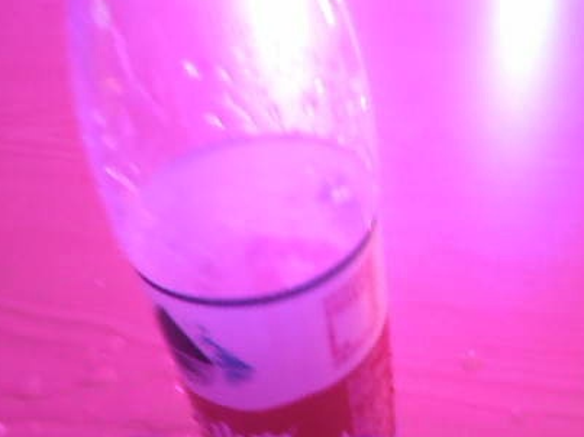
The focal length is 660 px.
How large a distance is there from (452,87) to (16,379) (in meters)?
0.319

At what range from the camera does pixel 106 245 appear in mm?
368

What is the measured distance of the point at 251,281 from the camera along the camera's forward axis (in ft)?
0.467

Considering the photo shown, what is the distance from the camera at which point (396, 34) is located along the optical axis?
52.1 centimetres

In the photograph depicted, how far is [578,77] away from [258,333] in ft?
1.217

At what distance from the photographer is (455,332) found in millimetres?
291

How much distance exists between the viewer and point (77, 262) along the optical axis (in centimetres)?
36.1

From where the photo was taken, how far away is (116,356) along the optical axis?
30.8 cm

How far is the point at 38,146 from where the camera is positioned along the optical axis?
456 mm

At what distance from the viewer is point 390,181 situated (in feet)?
1.241

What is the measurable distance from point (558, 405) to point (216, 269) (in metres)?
0.179

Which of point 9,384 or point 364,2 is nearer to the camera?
point 9,384

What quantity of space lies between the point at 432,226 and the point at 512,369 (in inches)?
3.73

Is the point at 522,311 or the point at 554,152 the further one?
the point at 554,152

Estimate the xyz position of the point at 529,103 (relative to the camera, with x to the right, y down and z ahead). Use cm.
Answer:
(15.5, -7.5, 42.2)

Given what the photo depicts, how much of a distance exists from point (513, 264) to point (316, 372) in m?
0.184

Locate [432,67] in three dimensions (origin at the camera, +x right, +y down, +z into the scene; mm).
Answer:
(102, -110, 473)

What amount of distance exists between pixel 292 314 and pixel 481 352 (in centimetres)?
15.9

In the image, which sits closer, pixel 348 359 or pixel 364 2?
pixel 348 359

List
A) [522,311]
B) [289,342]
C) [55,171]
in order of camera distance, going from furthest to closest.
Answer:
[55,171], [522,311], [289,342]

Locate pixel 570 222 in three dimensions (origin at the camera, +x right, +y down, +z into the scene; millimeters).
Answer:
(143, 2, 334)

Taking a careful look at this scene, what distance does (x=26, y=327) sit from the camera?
329 millimetres

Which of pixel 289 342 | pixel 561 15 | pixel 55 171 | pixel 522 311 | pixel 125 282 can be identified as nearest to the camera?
pixel 289 342
